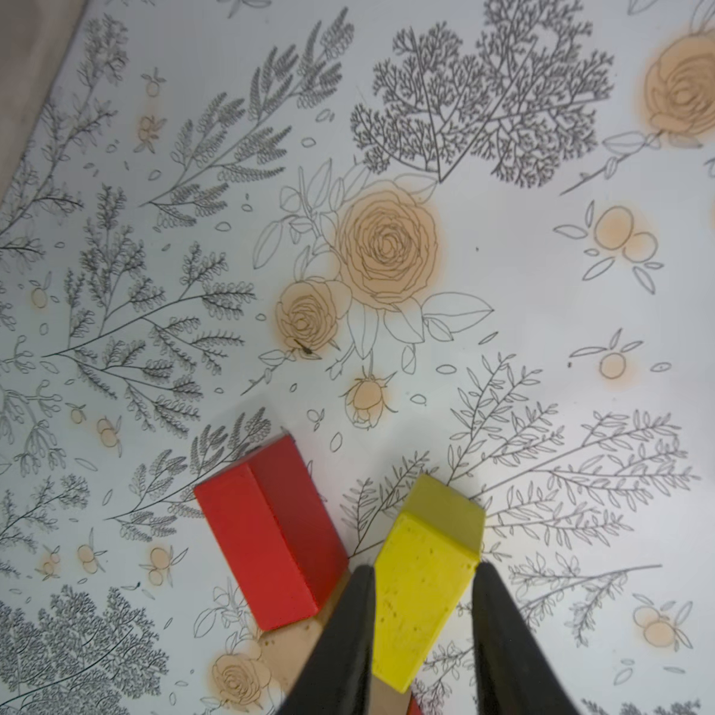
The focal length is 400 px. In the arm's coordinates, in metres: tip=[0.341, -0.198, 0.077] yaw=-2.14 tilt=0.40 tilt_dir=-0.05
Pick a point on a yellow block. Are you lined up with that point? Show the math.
Yellow block: at (433, 544)
Going straight down, the gripper lands at: (451, 473)
Gap right in the picture ~ -0.002 m
Gap up in the picture ~ -0.011 m
Picture right, in the arm's axes = (cos(yaw), sin(yaw)) = (cos(-2.14), sin(-2.14)) = (-0.539, -0.842)
Picture up, in the arm's axes = (-sin(yaw), cos(yaw)) = (0.842, -0.539)
Move = gap right * picture right + gap up * picture up = -0.002 * (-0.539, -0.842) + (-0.011) * (0.842, -0.539) = (-0.008, 0.008) m
Goal = tip + move = (0.341, -0.198) + (-0.008, 0.008) = (0.333, -0.190) m
Distance to move = sqrt((-0.008)**2 + 0.008**2) = 0.011 m
Lined up (within 0.02 m)? 0.011 < 0.02, so yes
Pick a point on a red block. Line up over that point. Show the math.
Red block: at (263, 507)
Going straight down, the gripper lands at: (451, 473)
Gap right in the picture ~ -0.064 m
Gap up in the picture ~ -0.007 m
Picture right, in the arm's axes = (cos(yaw), sin(yaw)) = (cos(-2.14), sin(-2.14)) = (-0.539, -0.842)
Picture up, in the arm's axes = (-sin(yaw), cos(yaw)) = (0.842, -0.539)
Move = gap right * picture right + gap up * picture up = -0.064 * (-0.539, -0.842) + (-0.007) * (0.842, -0.539) = (0.029, 0.058) m
Goal = tip + move = (0.341, -0.198) + (0.029, 0.058) = (0.370, -0.140) m
Distance to move = sqrt(0.029**2 + 0.058**2) = 0.065 m
Lined up already (within 0.02 m)? 0.065 >= 0.02, so no
